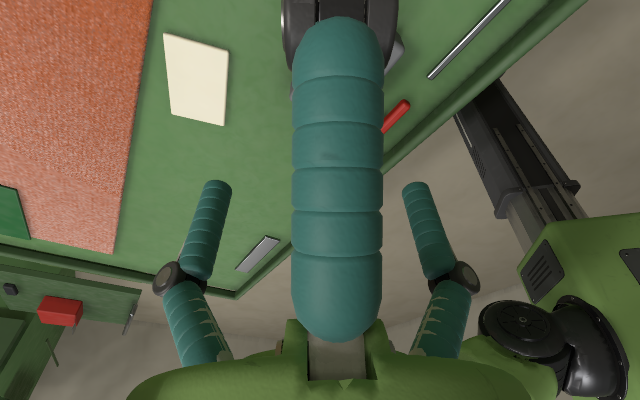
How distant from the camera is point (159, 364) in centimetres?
429.7

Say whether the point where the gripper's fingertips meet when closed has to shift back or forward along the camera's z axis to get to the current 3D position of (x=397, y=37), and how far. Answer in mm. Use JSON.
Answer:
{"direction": "forward", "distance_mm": 260}

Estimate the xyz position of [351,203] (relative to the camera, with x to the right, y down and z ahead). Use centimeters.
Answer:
(0.4, 0.0, 3.9)

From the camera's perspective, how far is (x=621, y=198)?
2092 mm

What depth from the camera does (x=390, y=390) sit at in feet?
0.118

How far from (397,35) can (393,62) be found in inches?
1.46

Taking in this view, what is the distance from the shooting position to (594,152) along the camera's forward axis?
1745mm

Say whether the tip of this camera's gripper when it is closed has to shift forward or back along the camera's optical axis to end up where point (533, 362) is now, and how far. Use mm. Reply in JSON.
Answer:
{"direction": "forward", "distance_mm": 200}

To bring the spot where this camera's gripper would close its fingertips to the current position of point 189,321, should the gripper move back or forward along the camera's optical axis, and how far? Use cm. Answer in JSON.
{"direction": "back", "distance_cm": 3.2}

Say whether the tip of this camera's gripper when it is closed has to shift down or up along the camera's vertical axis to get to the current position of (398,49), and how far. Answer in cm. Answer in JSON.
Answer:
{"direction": "up", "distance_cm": 17.0}

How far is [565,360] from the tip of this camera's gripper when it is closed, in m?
0.397

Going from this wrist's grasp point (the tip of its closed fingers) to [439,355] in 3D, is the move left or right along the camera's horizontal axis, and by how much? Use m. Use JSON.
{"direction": "right", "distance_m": 0.036}

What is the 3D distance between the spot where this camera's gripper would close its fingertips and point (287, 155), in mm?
475

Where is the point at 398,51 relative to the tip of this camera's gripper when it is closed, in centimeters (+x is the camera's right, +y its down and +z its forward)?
(10.2, -16.8, 25.3)

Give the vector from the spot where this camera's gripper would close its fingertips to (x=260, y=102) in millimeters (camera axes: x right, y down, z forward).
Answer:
(-101, -140, 369)

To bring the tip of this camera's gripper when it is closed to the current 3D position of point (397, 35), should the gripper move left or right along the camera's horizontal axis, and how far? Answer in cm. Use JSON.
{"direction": "right", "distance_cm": 10.4}

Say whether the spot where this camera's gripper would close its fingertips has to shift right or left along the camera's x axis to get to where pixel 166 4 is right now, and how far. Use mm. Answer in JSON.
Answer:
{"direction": "left", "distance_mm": 200}

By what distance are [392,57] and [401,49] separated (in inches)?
0.55

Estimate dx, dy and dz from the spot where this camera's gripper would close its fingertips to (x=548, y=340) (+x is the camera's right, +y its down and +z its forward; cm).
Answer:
(26.2, 18.6, 20.8)

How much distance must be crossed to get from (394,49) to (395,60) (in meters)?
0.015
